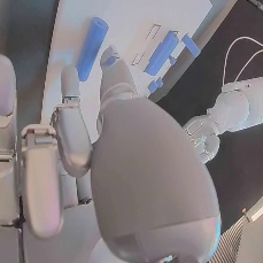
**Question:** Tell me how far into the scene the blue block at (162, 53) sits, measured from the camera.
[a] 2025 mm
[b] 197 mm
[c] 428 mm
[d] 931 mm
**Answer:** b

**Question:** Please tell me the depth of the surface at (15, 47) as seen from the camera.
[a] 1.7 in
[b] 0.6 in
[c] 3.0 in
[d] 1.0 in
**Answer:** c

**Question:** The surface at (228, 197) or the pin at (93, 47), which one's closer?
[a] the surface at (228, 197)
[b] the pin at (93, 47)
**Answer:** b

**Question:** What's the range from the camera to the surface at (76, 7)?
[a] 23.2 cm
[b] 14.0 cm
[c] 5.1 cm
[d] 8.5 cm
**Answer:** d

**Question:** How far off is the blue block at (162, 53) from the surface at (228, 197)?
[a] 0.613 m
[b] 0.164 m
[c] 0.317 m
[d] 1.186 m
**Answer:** d

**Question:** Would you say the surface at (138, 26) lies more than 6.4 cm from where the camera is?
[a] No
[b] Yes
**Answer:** b

